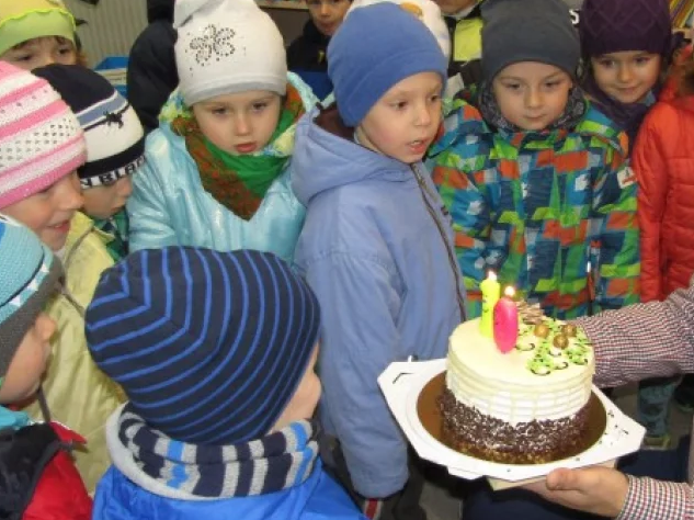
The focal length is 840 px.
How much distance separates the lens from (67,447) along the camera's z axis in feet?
4.85

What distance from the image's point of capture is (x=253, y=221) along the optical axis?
2.31m

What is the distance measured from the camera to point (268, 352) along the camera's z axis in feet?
4.13

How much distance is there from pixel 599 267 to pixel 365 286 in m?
0.88

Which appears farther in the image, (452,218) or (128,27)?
(128,27)

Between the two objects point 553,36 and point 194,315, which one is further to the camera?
point 553,36

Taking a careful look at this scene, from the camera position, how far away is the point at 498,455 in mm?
1475

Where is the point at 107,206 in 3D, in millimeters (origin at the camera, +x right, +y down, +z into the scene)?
(-645, -145, 2361)

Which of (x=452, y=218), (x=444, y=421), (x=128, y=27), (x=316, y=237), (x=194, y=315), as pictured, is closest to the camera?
(x=194, y=315)

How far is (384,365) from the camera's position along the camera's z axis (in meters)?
1.98

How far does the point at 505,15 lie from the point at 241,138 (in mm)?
781

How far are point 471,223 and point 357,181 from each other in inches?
20.5

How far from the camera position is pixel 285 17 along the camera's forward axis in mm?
4674

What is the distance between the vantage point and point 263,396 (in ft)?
4.22

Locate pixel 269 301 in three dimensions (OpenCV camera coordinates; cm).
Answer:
(-11, 6, 126)

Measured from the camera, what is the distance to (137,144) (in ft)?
7.64

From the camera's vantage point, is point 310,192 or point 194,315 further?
point 310,192

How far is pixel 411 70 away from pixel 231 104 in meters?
0.55

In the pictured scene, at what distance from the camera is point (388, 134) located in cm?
197

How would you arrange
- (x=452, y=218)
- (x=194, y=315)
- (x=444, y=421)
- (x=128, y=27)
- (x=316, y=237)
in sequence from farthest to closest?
(x=128, y=27), (x=452, y=218), (x=316, y=237), (x=444, y=421), (x=194, y=315)

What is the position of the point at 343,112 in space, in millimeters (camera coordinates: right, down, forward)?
(-5, -351, 2011)

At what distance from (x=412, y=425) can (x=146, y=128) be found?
2.05 meters

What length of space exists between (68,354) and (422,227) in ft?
2.82
